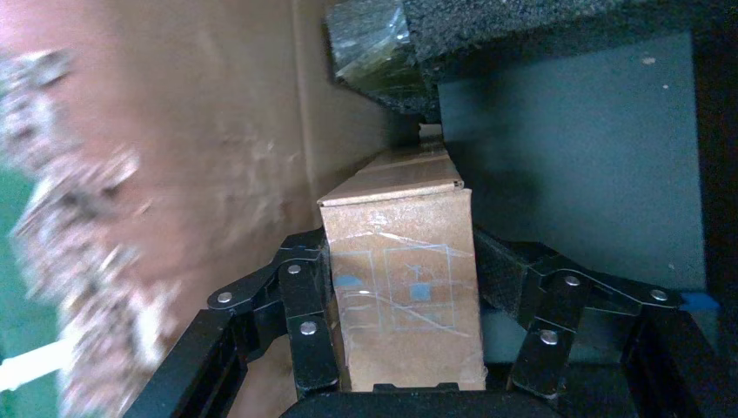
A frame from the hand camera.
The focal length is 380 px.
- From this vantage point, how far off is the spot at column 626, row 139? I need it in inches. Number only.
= 9.9
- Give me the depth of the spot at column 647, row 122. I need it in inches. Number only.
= 9.7
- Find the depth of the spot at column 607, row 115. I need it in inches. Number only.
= 9.9
